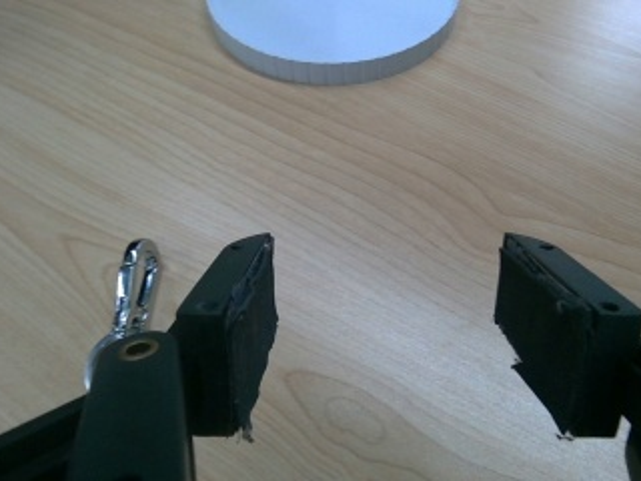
the point at x=191, y=339 distance to camera: 3 inches
depth to the point at x=581, y=27: 11 inches
depth at the point at x=523, y=107: 10 inches
distance the point at x=71, y=103 to the point at x=191, y=339: 10 inches
measured depth of the point at x=71, y=103: 10 inches
farther of the point at x=65, y=21 and the point at x=81, y=305: The point at x=65, y=21
